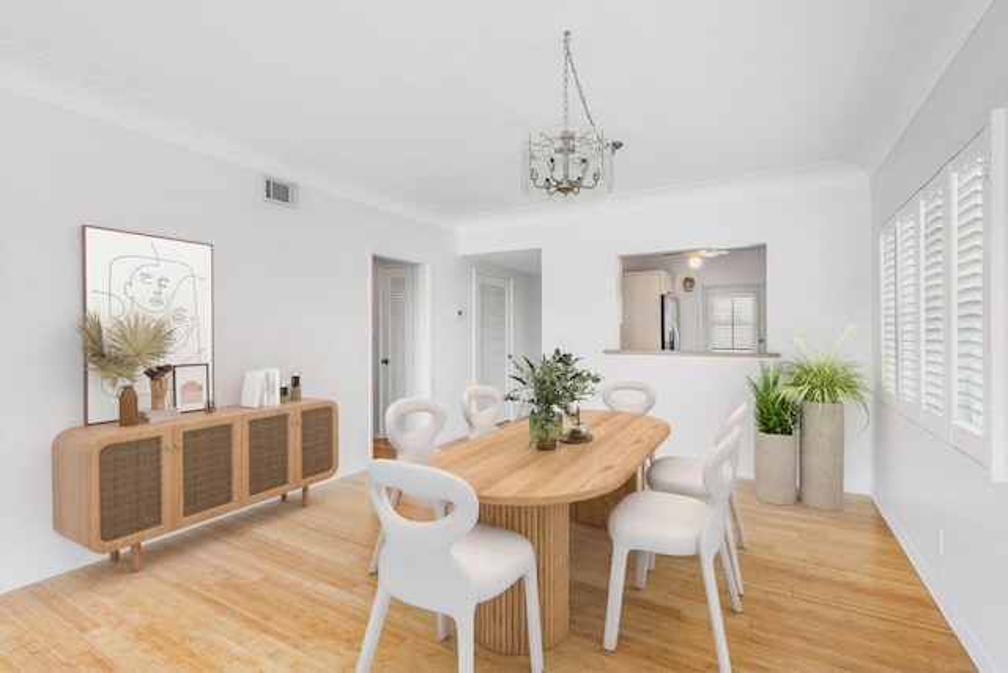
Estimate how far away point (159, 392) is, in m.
2.852
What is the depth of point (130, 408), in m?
2.705
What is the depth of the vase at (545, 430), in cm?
233.2
